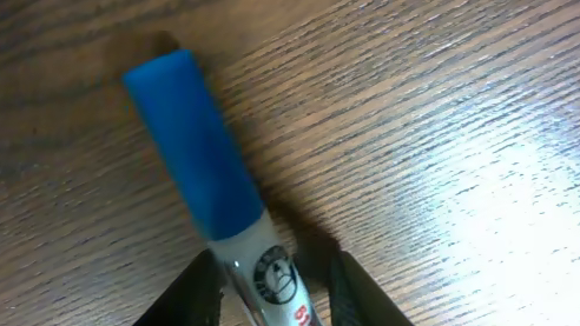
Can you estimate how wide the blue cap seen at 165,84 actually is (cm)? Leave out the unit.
1.4
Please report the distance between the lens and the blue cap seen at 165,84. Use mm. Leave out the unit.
74
